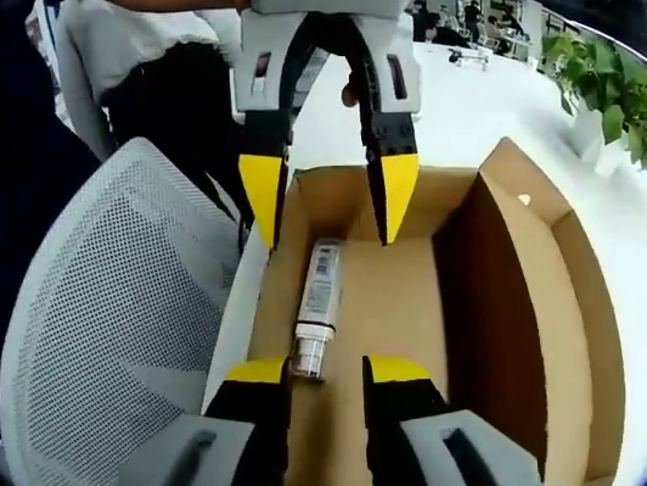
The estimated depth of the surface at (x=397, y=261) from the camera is 24cm.
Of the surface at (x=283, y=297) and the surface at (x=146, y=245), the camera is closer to the surface at (x=283, y=297).
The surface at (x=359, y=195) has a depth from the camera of 21cm.
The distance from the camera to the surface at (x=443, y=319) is 19cm.
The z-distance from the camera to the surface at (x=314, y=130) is 41cm.
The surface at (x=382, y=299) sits 22cm from the camera.
